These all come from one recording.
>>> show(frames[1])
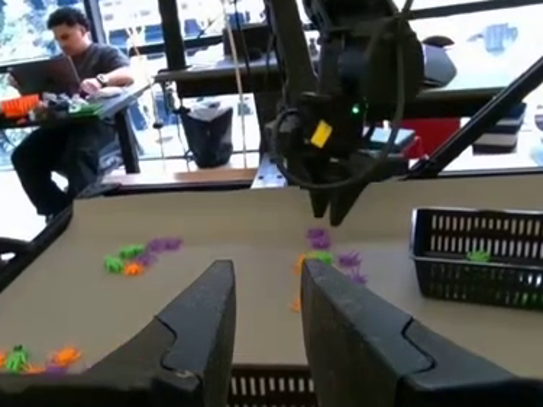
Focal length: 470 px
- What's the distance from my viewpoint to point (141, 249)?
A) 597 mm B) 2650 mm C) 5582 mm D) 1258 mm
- A)
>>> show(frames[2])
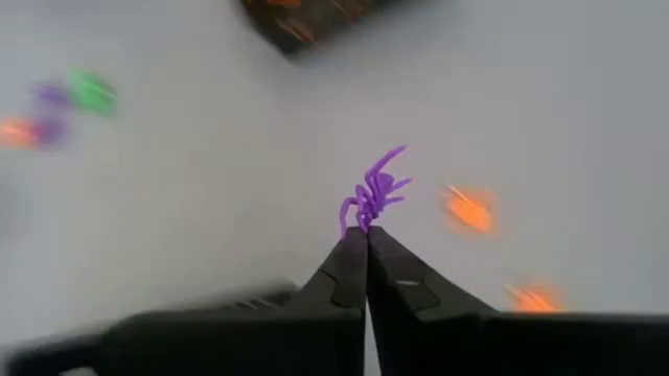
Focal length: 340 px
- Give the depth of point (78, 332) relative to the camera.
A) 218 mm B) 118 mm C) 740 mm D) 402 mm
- A)
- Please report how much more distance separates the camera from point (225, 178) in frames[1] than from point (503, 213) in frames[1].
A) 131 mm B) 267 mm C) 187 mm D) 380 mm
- B)
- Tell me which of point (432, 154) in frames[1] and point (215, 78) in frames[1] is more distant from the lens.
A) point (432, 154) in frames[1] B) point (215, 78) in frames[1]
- B)
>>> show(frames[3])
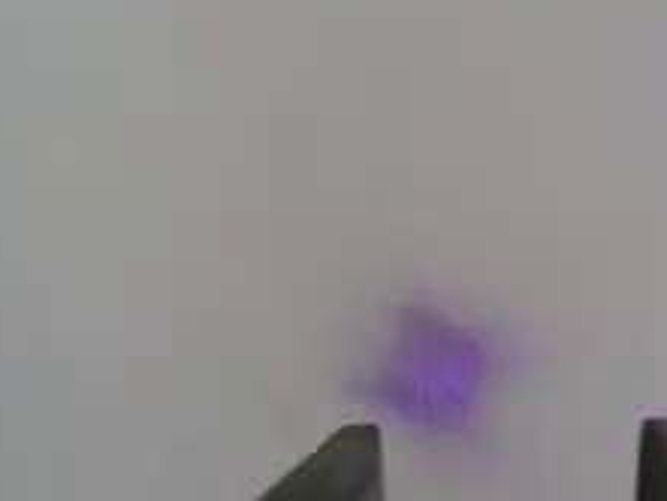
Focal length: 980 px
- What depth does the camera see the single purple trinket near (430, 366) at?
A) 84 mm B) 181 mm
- B)
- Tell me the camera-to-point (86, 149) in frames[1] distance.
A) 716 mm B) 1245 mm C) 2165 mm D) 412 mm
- C)
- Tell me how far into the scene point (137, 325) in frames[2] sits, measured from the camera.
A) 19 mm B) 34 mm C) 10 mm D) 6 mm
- B)
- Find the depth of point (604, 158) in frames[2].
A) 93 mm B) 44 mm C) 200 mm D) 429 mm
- C)
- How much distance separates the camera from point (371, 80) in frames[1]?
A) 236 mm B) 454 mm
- B)
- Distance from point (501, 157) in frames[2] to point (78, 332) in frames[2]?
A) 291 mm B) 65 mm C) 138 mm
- A)
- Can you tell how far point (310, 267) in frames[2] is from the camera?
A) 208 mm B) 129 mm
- A)
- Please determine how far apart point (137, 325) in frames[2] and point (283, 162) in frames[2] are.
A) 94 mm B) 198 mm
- B)
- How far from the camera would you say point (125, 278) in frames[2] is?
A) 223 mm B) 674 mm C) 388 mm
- A)
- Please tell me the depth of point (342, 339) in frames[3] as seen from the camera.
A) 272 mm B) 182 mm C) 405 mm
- B)
